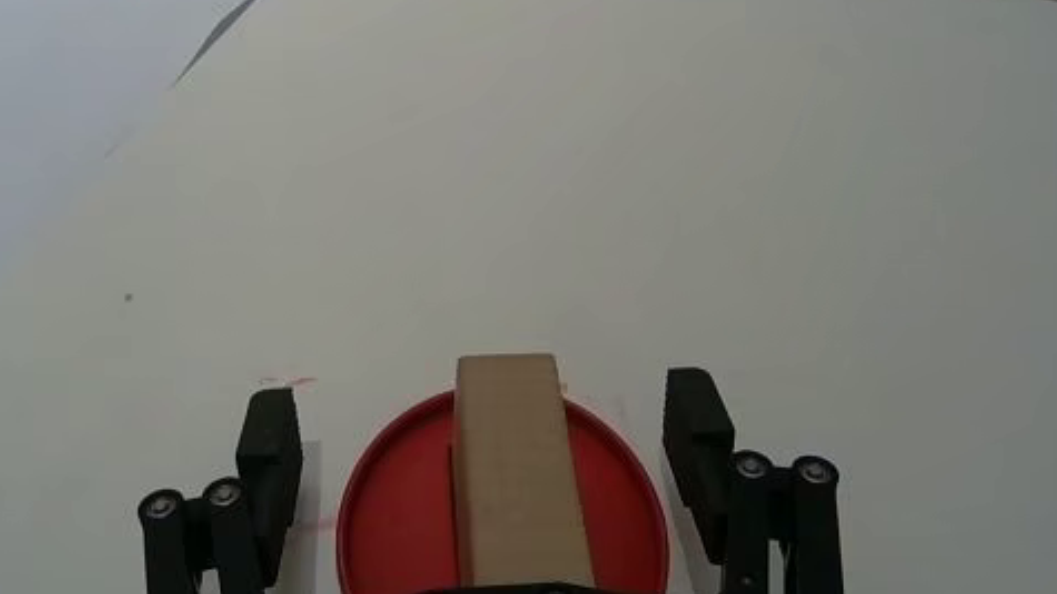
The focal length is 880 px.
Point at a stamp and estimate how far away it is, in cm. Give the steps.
Pixel: (519, 474)
Edges: (454, 476), (572, 468)
Size in pixels = √((572 - 454)² + (476 - 468)²) = 118 px
Physical size ≈ 2.1 cm
Distance = focal length · physical size / size in pixels = 880 · 2.1 / 118 = 15.7 cm
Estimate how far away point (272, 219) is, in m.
0.237
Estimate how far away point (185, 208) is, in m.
0.239
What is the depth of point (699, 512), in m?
0.158
